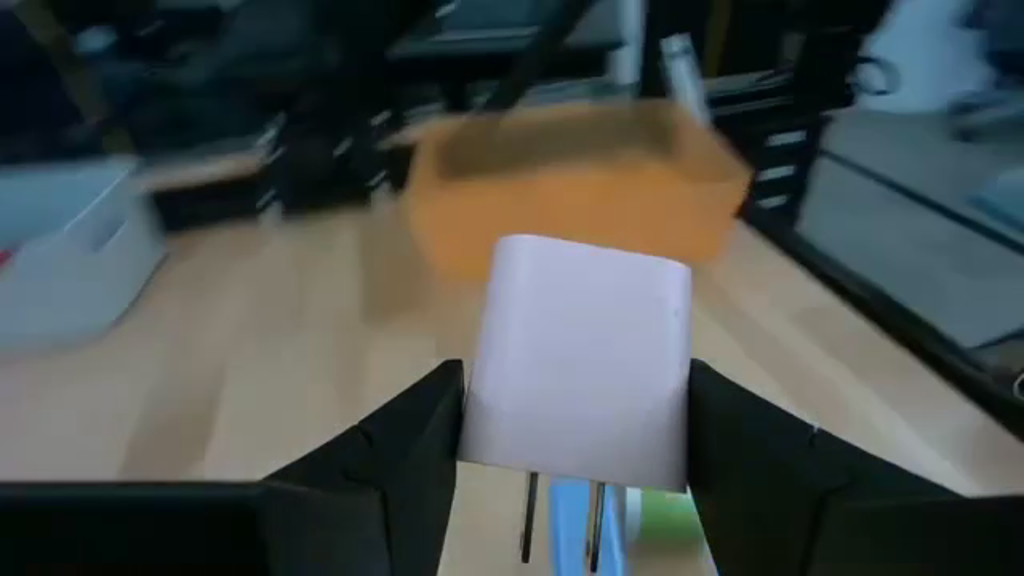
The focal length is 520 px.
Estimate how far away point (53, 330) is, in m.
0.370
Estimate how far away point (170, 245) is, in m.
0.479
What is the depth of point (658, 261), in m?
0.101
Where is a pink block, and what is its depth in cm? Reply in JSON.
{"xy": [584, 368], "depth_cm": 9.4}
